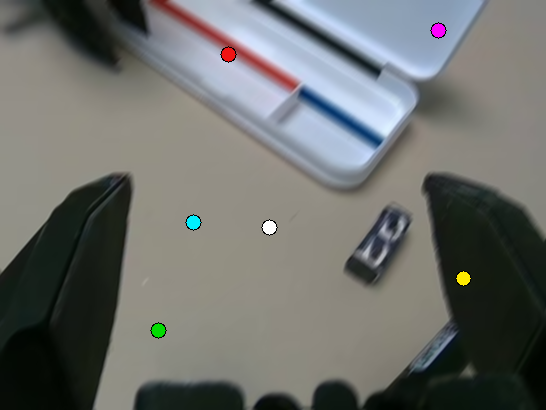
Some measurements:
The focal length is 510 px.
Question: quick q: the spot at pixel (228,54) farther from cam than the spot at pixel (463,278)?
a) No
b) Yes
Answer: b

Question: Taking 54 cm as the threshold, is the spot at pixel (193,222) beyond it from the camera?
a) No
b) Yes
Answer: a

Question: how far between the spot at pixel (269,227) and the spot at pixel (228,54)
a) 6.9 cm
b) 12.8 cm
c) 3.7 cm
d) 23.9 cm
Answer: b

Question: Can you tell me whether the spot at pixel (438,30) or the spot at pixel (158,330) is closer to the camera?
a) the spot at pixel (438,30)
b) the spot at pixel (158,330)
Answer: b

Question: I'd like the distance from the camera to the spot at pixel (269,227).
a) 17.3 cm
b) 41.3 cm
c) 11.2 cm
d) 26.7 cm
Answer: d

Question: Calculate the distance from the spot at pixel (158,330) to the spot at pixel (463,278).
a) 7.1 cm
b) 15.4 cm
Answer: b

